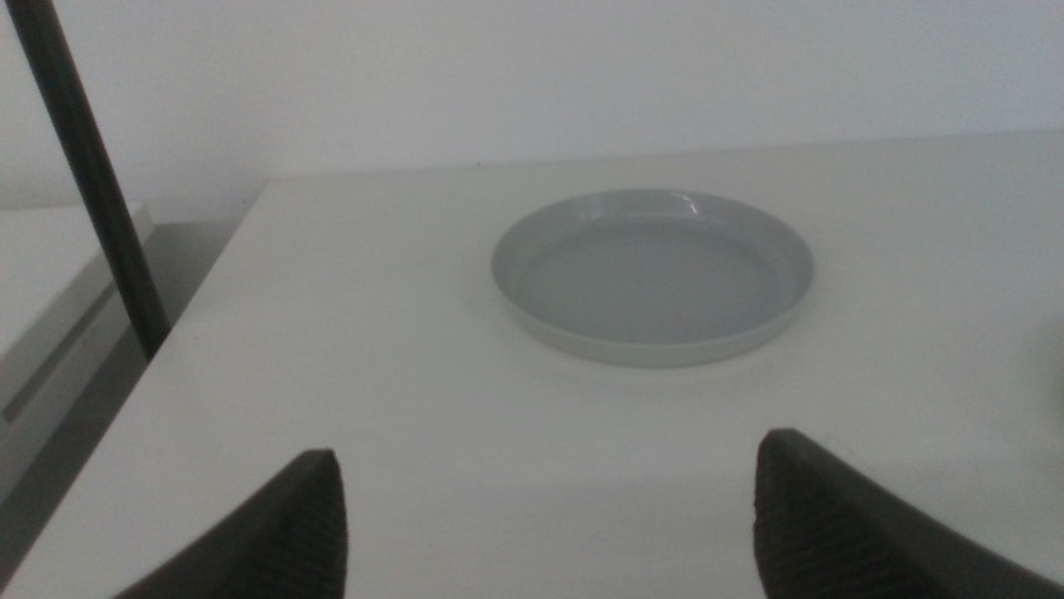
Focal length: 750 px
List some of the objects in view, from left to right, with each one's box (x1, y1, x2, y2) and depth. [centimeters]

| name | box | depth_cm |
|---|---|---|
| black pole | [7, 0, 170, 359] | 38.4 |
| gray round tray | [492, 190, 815, 368] | 45.9 |

